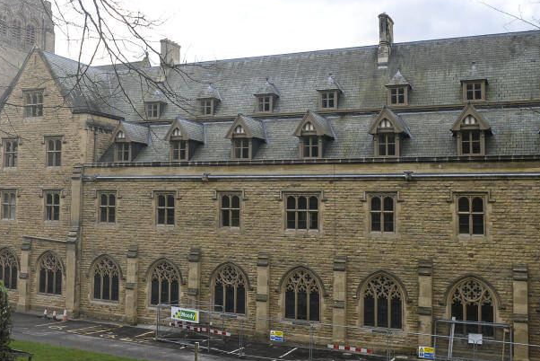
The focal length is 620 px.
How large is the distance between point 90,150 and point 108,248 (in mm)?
5569

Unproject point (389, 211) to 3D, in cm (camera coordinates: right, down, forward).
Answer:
(516, 133, 2762)

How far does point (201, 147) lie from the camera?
1283 inches

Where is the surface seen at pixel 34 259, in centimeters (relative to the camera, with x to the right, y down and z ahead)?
(-1331, 451, 3409)

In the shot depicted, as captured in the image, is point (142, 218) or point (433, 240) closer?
point (433, 240)

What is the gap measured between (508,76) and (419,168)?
8008 mm

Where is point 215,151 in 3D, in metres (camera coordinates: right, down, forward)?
(-2.83, -1.51, 32.00)

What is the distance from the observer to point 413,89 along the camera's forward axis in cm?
3221

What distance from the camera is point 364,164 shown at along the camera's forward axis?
27960mm

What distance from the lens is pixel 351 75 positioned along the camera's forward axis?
111ft

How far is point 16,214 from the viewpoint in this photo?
3482 cm

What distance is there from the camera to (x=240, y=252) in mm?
29665

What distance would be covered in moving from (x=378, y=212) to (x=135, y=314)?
522 inches

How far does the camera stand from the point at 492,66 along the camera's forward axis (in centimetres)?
3195

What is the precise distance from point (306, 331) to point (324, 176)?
7.02 metres

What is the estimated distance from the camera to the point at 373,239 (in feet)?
90.8

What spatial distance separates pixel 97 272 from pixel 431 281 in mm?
17101

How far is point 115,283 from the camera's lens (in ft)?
106

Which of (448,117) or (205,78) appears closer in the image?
(448,117)

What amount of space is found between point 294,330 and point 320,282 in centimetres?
253
